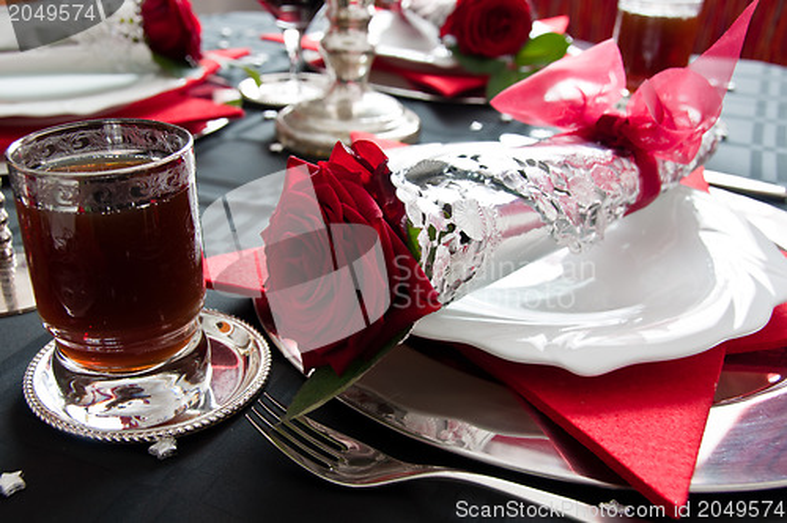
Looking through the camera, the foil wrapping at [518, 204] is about 43.0 cm away.
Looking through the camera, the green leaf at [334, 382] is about 36.4 cm away.
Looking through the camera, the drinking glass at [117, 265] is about 37.4 cm away.
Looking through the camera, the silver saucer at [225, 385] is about 39.7 cm away.
